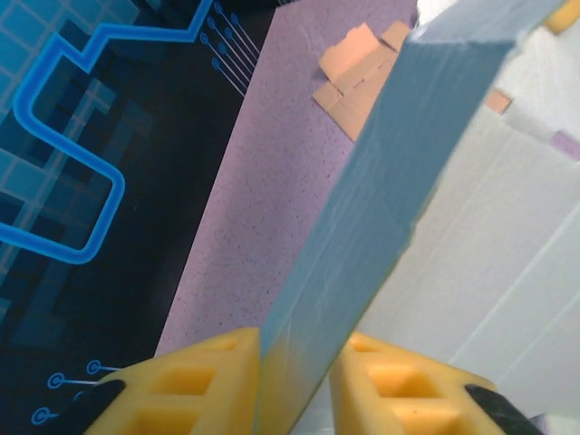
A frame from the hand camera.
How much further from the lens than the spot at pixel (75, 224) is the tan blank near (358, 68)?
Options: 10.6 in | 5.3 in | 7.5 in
5.3 in

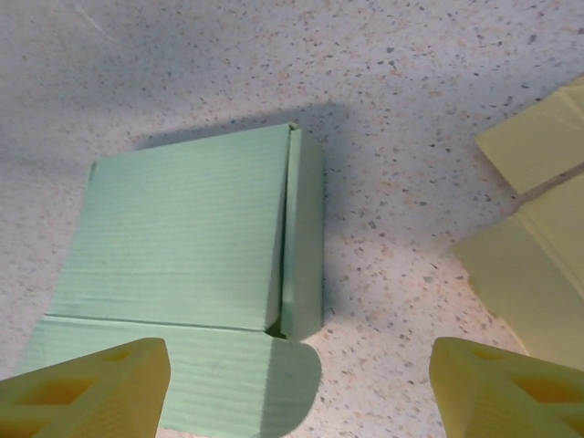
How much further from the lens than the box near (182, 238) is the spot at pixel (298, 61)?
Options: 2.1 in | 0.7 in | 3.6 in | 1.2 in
2.1 in

